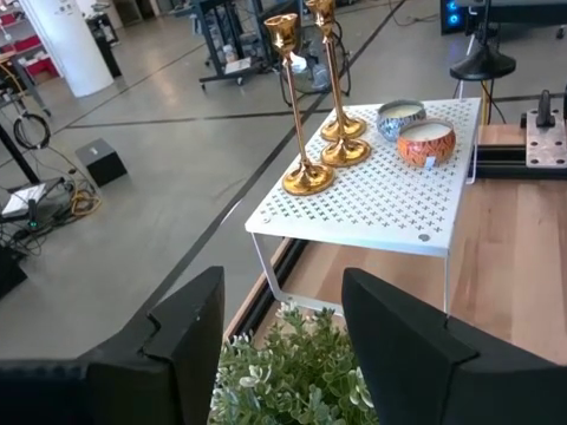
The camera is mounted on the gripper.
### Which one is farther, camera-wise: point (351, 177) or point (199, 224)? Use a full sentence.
Looking at point (351, 177) and point (199, 224), the one further back is point (199, 224).

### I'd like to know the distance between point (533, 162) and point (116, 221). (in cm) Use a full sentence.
A string stretched from point (533, 162) to point (116, 221) would measure 281 centimetres.

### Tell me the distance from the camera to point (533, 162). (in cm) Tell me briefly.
The picture puts point (533, 162) at a depth of 60 centimetres.

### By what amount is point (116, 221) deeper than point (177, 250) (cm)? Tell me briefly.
Relative to point (177, 250), point (116, 221) is further back by 48 centimetres.

